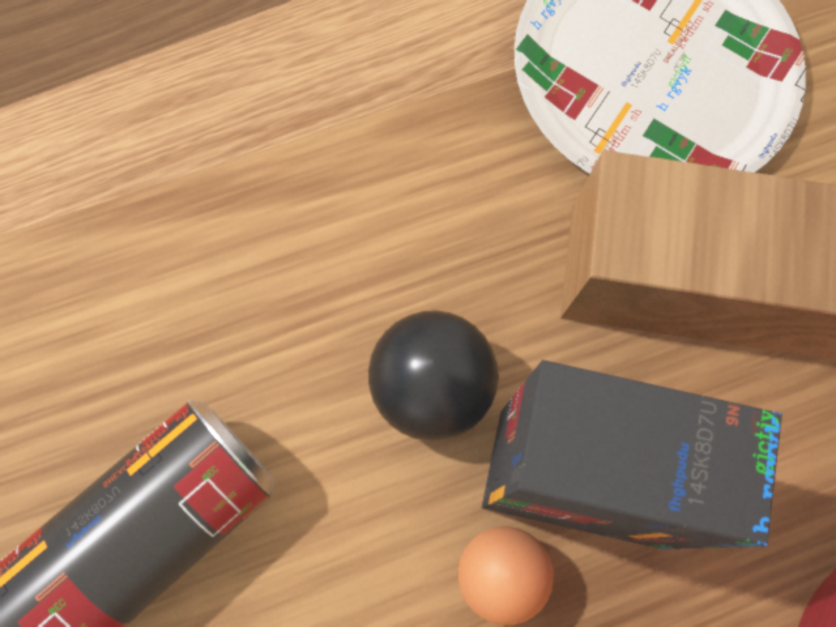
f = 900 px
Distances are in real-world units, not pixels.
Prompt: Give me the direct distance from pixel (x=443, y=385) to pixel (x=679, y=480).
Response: About 4.1 inches

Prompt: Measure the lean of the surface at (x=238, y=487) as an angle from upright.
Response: About 46 deg

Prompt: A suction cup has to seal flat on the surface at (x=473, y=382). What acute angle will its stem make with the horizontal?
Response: About 53 deg

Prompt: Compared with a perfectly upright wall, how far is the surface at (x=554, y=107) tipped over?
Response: About 65 deg

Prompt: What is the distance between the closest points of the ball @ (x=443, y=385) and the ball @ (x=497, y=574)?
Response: About 1.6 inches

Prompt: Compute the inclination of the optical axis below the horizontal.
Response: About 75 deg

